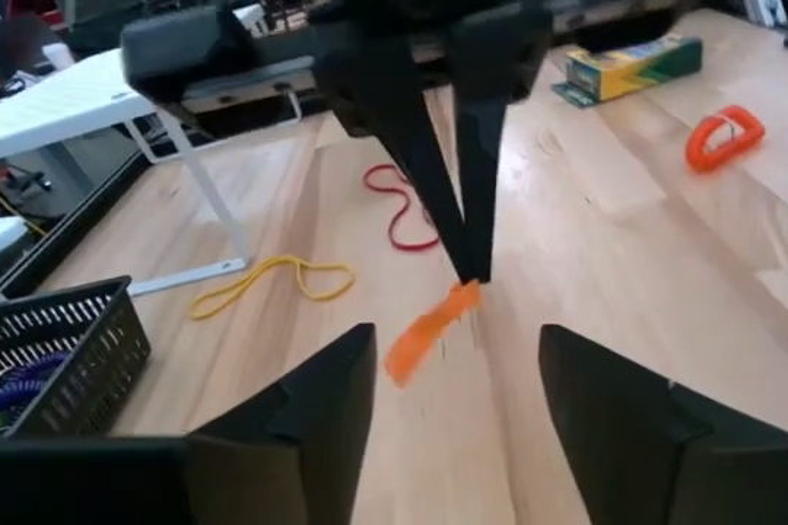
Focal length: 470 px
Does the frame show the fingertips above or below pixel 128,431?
In the frame, the fingertips are above pixel 128,431.
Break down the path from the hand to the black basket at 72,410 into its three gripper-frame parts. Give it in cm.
It needs 18.3 centimeters left, 9.2 centimeters down and 9.7 centimeters forward.
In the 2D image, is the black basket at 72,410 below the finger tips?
Yes.
